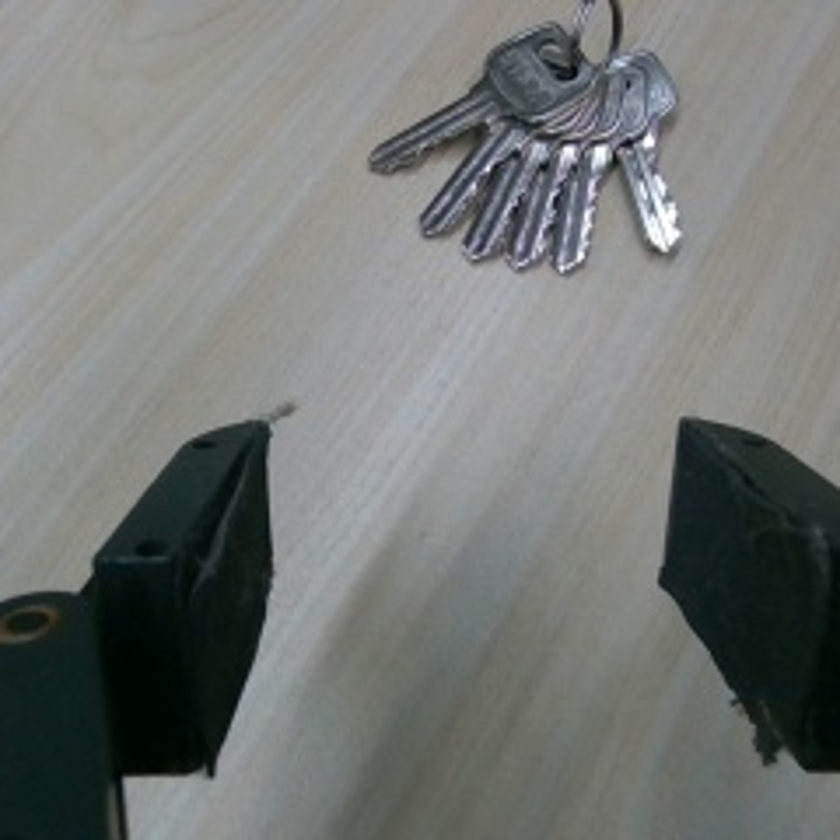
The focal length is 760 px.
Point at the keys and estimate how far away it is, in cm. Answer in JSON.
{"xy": [554, 148], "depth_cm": 16.7}
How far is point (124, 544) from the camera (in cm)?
7.0
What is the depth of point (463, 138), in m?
0.173
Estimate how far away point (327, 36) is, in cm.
18.6
